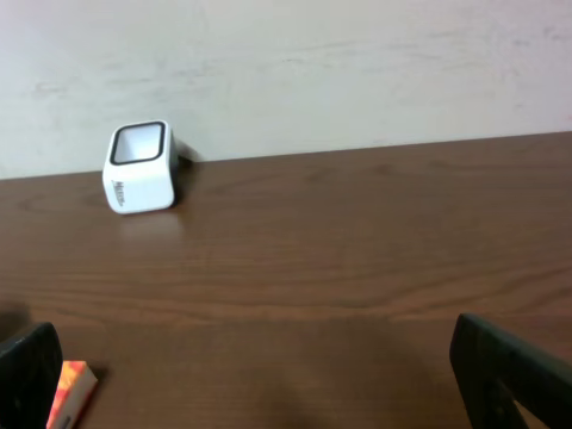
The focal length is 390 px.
Of the surface at 377,54 and the surface at 316,293, the one in front from the camera's view is the surface at 316,293.
The z-distance from the camera to the surface at 124,243 is 17 inches.
The camera is separated from the surface at 322,66 by 21 inches.
Straight-line distance, the surface at 377,54 to the surface at 124,243: 16 inches.
The Euclidean distance from the surface at 283,377 to the surface at 135,277 measures 7 inches.
